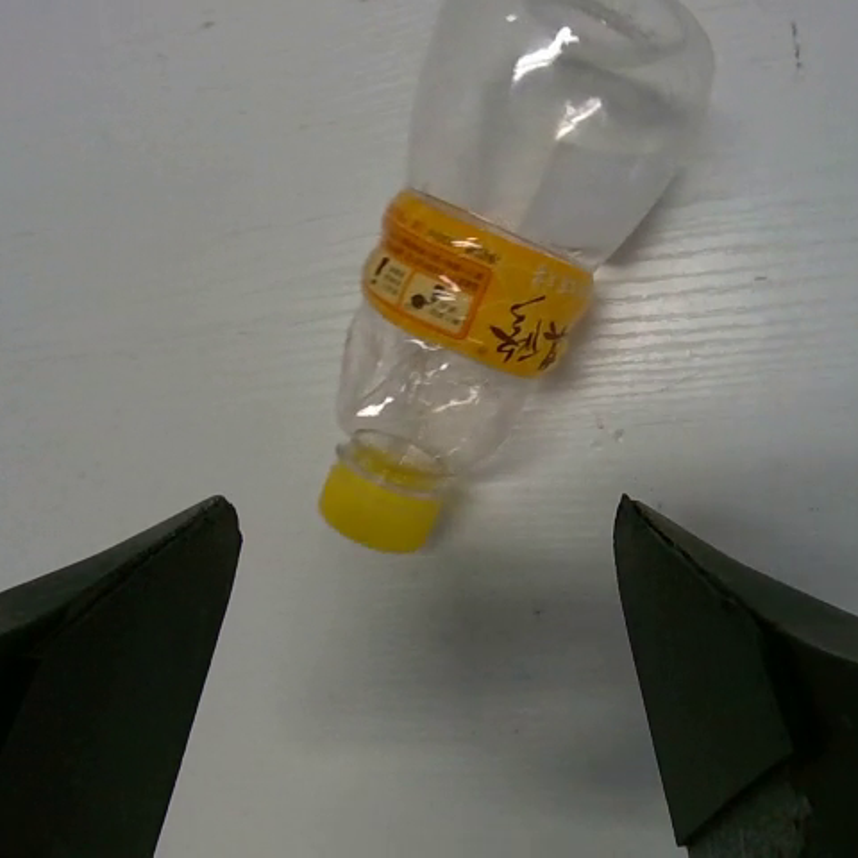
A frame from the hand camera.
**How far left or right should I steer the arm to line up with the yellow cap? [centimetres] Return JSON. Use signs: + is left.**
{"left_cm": 1.5}

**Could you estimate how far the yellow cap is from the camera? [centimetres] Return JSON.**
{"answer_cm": 18.9}

